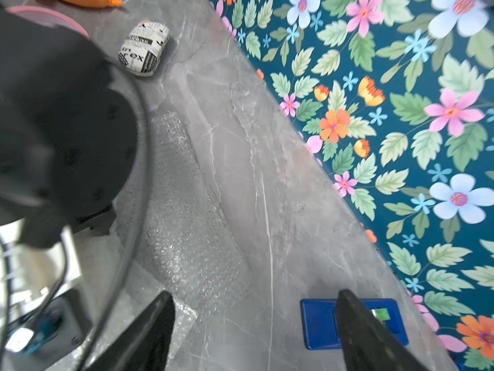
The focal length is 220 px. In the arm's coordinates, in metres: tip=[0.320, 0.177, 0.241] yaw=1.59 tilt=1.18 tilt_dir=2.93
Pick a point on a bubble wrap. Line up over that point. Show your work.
Bubble wrap: at (191, 230)
Where the gripper would land: (155, 335)
Error right in the picture ~ 0.021 m
Error up in the picture ~ 0.126 m
Picture right, in the arm's axes = (cos(yaw), sin(yaw)) = (cos(1.59), sin(1.59)) = (-0.019, 1.000)
Picture up, in the arm's axes = (-sin(yaw), cos(yaw)) = (-1.000, -0.019)
Move = error right * picture right + error up * picture up = 0.021 * (-0.019, 1.000) + 0.126 * (-1.000, -0.019) = (-0.126, 0.019) m
Goal = tip + move = (0.320, 0.177) + (-0.126, 0.019) = (0.194, 0.196) m
Distance to move = sqrt((-0.126)**2 + 0.019**2) = 0.127 m
Lined up before the move (within 0.02 m)? 0.127 >= 0.02, so no
